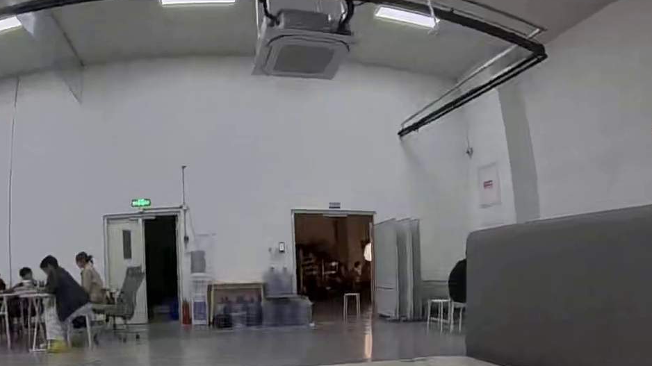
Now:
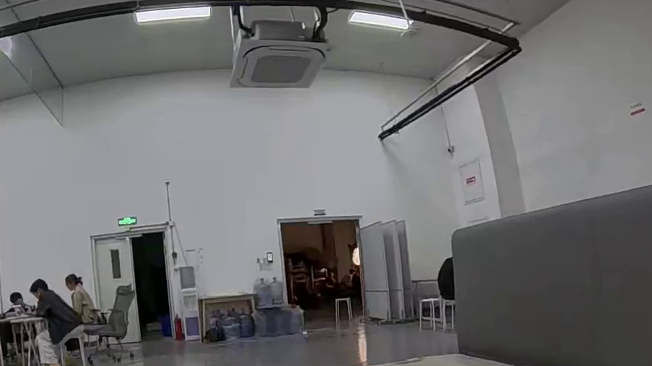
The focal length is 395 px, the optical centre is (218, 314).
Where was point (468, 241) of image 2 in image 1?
[482, 244]
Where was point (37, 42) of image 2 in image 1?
[60, 19]
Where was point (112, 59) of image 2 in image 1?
[134, 40]
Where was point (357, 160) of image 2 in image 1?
[374, 156]
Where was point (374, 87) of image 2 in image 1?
[396, 83]
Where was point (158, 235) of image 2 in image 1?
[171, 218]
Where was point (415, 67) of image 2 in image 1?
[438, 66]
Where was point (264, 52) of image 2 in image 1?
[288, 41]
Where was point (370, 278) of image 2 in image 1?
[380, 275]
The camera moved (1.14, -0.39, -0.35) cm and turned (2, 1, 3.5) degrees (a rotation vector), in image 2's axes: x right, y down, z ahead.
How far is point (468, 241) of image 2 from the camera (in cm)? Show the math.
Same point in image 1: (482, 244)
Lens distortion: too large to triangulate
Depth: about 128.2 cm
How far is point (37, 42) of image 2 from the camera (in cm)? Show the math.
Same point in image 1: (60, 19)
Lens distortion: too large to triangulate
Depth: about 507.5 cm
